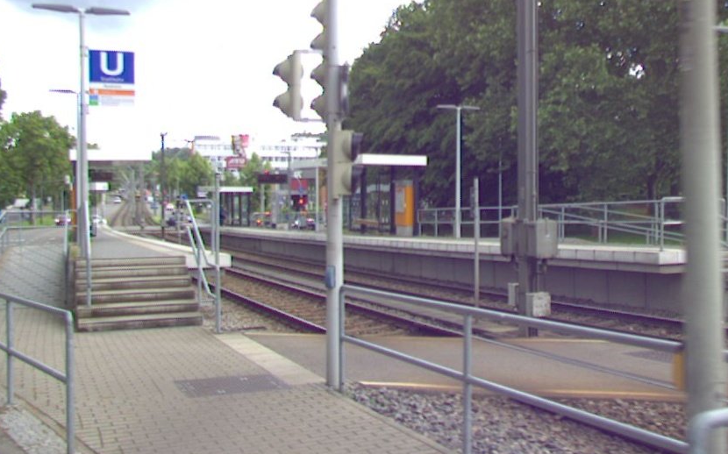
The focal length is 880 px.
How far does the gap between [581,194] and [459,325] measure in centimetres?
3849

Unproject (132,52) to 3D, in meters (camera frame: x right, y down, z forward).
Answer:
(-3.77, -2.80, 14.79)

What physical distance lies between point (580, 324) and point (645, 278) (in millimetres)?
3802

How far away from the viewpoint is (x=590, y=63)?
38720 mm

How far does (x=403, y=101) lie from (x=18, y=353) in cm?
4730

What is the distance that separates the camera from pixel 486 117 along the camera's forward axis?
4332 cm

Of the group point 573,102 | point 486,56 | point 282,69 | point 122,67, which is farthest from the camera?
point 486,56

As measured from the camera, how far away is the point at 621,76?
44748mm

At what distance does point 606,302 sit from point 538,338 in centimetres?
697

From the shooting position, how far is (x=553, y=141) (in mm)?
38756

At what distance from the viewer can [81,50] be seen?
14.5m

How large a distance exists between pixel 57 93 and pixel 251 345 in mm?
15357

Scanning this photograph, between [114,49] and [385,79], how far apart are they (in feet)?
131

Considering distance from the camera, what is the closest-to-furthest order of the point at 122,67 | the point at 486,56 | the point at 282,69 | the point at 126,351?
the point at 282,69, the point at 126,351, the point at 122,67, the point at 486,56

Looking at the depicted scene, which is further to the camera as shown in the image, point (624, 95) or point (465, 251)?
point (624, 95)

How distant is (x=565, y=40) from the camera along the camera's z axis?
137 feet

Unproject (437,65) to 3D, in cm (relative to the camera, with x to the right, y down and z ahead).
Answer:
(438, -921, 5097)

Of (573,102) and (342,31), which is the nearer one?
(342,31)

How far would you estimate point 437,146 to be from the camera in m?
51.9

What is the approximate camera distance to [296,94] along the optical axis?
7692mm

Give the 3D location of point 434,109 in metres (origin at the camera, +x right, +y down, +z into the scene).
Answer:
(4.72, -7.53, 57.05)

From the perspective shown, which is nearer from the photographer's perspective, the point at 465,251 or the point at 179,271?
the point at 179,271

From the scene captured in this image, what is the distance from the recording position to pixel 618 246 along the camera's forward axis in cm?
1749
